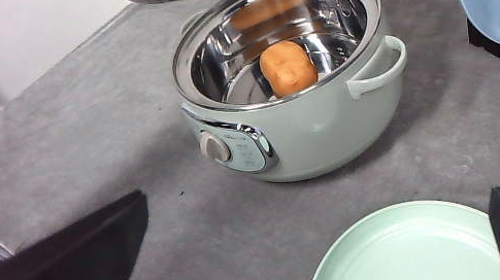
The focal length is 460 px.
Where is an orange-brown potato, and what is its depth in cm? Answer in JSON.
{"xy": [290, 72], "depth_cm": 51.3}
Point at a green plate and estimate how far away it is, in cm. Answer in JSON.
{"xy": [413, 273], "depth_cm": 40.6}
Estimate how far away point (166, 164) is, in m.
0.604
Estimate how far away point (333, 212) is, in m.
0.481
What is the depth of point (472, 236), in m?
0.409
